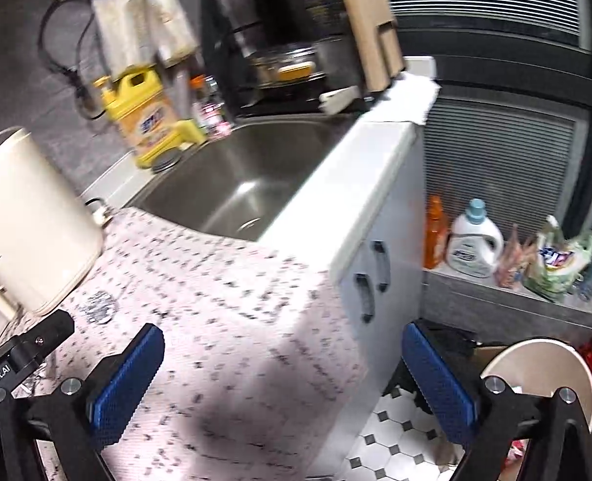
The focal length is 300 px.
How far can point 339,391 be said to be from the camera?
0.39 metres

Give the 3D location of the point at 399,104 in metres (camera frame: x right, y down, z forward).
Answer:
(0.192, -0.247, 0.486)

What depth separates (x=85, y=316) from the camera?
339 millimetres

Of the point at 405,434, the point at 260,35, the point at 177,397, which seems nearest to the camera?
the point at 177,397

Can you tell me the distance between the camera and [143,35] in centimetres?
49.5

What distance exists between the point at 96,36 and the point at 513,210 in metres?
1.18

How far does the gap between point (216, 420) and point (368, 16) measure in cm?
56.9

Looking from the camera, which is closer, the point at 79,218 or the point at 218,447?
the point at 218,447

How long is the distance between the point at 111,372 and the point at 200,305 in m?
0.23

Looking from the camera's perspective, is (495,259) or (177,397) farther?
(495,259)

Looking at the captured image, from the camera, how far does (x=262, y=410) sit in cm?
23.9

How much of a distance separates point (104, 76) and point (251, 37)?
375mm

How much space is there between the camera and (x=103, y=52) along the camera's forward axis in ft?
1.53

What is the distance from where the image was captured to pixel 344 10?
360 mm

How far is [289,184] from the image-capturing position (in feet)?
2.17

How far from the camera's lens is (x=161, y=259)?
36.3cm

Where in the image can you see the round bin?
(541, 371)

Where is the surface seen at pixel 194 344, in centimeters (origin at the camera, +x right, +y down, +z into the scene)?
(-9.6, 10.1, 26.4)
